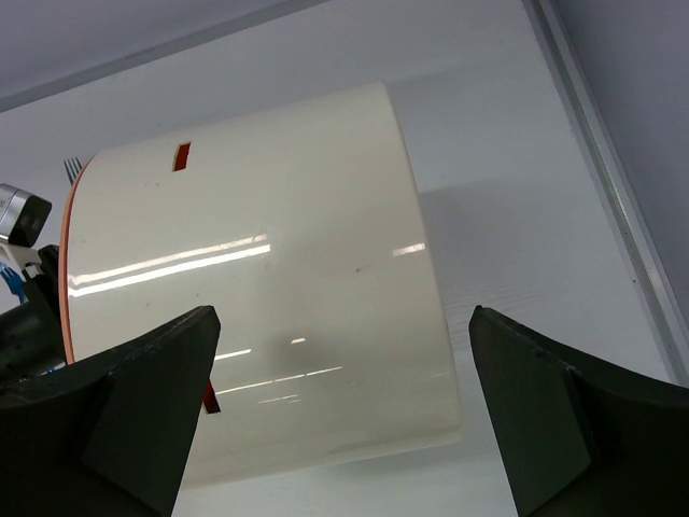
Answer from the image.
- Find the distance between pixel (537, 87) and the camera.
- About 42.9 cm
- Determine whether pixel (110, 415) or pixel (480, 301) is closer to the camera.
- Pixel (110, 415)
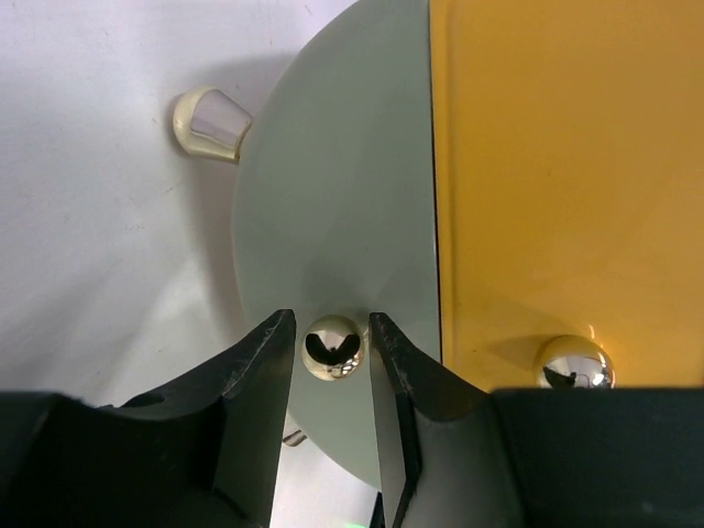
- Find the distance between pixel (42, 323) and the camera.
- About 10.8 cm
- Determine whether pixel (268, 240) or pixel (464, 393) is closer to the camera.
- Pixel (464, 393)
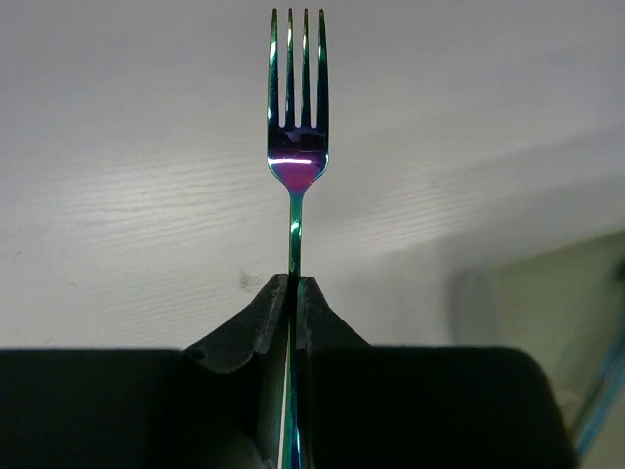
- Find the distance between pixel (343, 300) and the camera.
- About 24.7 cm
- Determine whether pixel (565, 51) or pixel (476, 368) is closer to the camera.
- Pixel (476, 368)
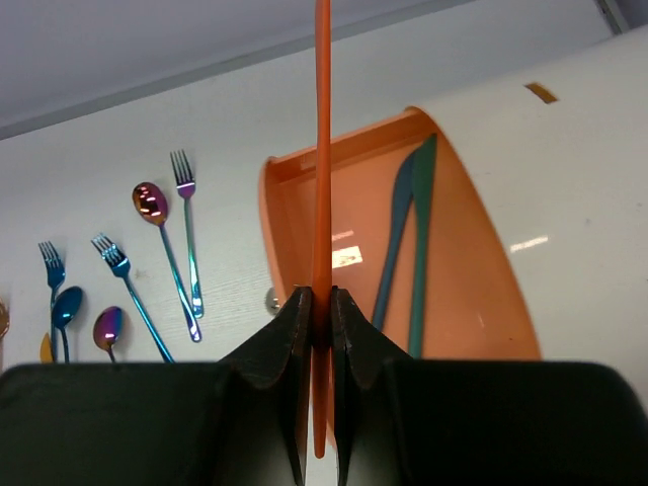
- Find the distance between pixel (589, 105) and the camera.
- About 19.2 cm
